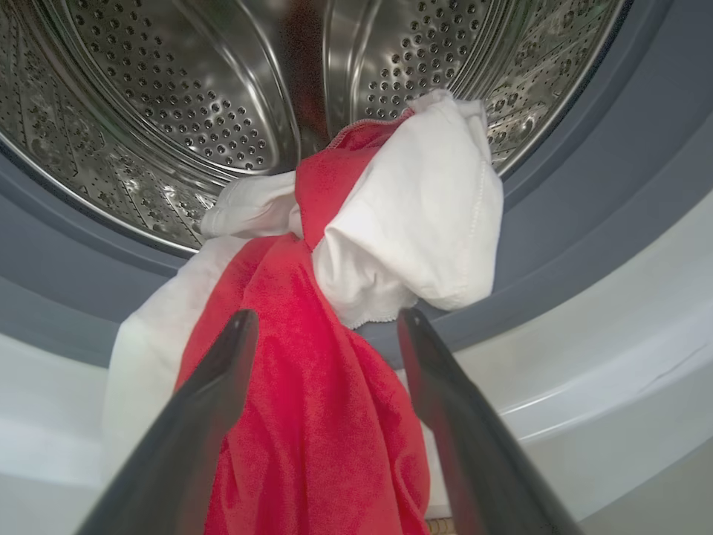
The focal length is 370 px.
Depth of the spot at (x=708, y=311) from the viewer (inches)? 6.5 in
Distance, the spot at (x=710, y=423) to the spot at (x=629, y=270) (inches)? 6.4 in
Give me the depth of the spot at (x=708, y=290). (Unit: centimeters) 16.0 cm
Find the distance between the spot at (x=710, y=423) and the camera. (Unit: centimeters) 22.8 cm
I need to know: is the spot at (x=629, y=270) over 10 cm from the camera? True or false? True
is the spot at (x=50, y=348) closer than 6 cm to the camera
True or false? False
